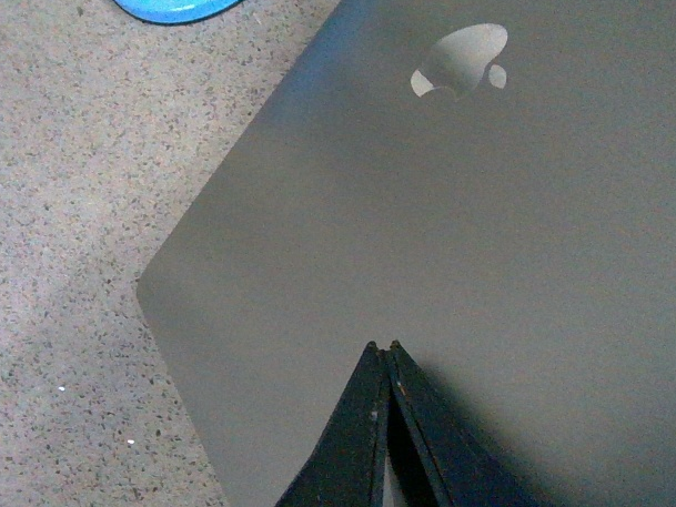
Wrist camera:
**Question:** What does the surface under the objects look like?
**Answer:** Light grey with dark speckles

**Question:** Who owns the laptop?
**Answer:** The photo doesn't show who owns it.

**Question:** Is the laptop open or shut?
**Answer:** Shut

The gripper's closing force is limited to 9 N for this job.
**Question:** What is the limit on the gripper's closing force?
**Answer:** 9 N

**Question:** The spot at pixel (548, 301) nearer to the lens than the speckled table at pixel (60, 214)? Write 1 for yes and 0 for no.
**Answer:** 1

